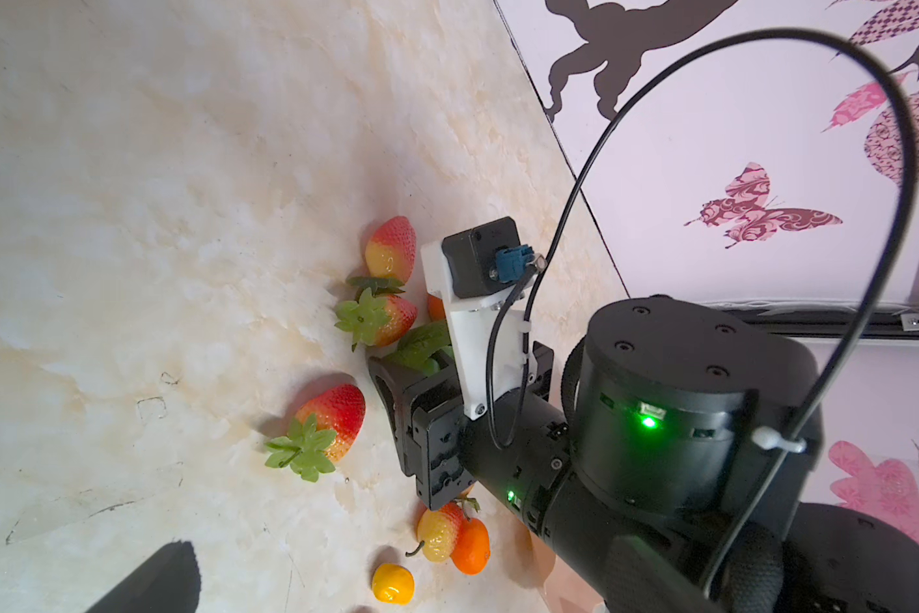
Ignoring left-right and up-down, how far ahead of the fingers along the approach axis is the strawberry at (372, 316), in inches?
7.4

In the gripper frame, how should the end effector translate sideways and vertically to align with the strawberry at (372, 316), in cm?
left by 1.5, down by 3.6

